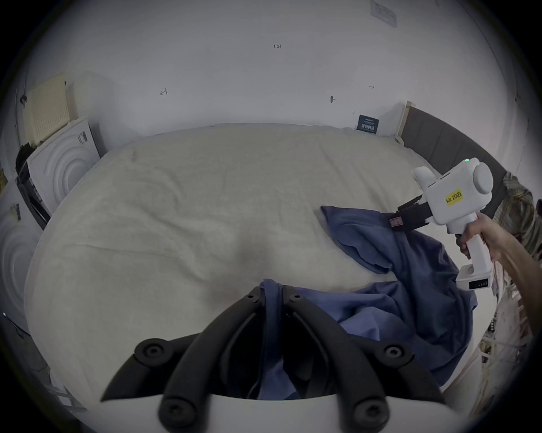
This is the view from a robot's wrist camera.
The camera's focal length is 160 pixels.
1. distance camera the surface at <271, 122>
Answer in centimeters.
82.5cm
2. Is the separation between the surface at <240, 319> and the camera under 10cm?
yes
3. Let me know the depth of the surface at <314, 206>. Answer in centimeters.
30.5cm
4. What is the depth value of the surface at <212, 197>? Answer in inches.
12.1in
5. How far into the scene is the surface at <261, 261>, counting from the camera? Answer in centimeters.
22.1cm
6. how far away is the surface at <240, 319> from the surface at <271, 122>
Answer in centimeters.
96.4cm
